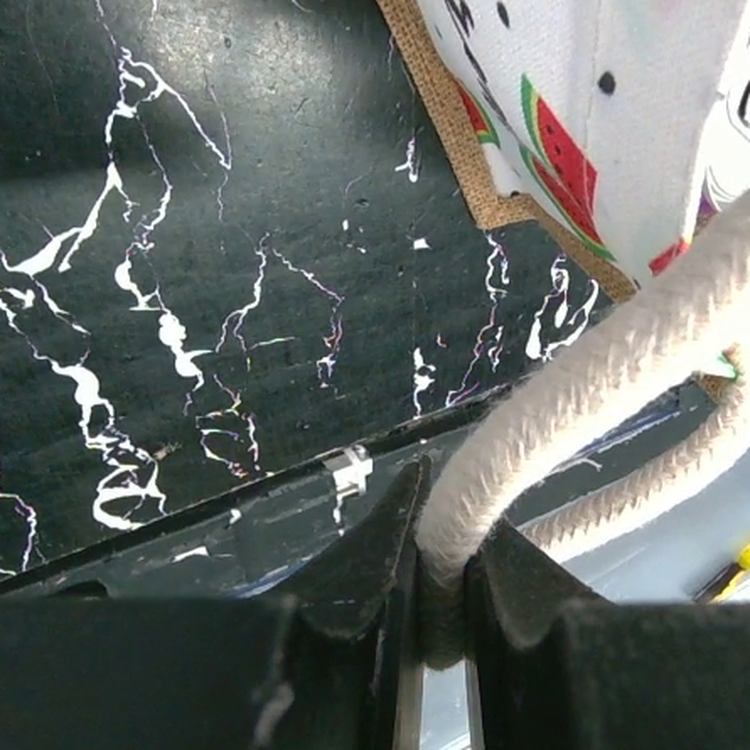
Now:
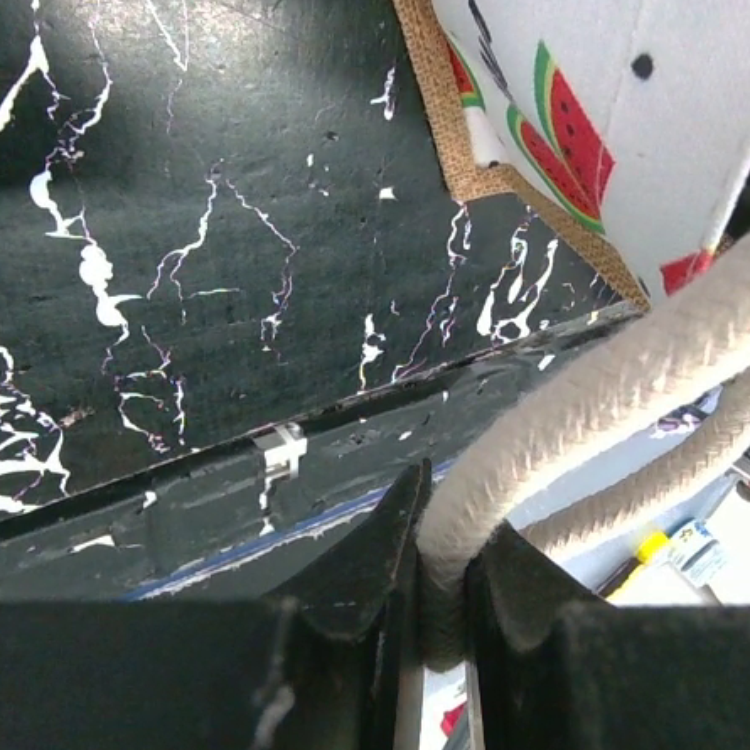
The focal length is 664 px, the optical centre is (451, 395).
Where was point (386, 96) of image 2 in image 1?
[409, 163]
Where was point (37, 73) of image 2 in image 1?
[114, 189]
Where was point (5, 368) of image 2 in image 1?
[108, 415]
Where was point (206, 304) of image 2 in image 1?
[266, 352]
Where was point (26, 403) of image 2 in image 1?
[126, 442]
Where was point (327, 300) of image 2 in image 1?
[376, 340]
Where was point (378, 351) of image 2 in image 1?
[429, 380]
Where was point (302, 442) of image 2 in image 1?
[368, 462]
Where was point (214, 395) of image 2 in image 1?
[282, 427]
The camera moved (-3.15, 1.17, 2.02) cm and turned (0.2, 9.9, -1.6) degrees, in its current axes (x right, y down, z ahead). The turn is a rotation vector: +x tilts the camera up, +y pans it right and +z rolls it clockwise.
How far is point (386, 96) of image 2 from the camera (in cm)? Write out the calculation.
In image 1: (409, 163)
Lens distortion: small
Without the rotation = (409, 163) rotated by (-0.2, -9.9, 1.6) degrees = (298, 157)
Shift in x = 298 - 386 = -88 px
Pixels from centre = 298 - 451 = -153 px
Depth = (focal length * move right - pixels from centre * move ahead) / shift = (664 * (-3.15) - (-153) * 2.02) / (-88) = (-2091.6 - (-309.06)) / (-88) = -1782.54 / (-88) = 20.3 cm
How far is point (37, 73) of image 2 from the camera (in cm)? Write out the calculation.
In image 1: (114, 189)
Lens distortion: small
Without the rotation = (114, 189) rotated by (-0.2, -9.9, 1.6) degrees = (-38, 156)
Shift in y = 156 - 73 = 83 px
Pixels from centre = 156 - 395 = -239 px
Depth = (focal length * move down - pixels from centre * move ahead) / shift = (664 * 1.17 - (-239) * 2.02) / 83 = (776.88 - (-482.78)) / 83 = 1259.66 / 83 = 15.2 cm
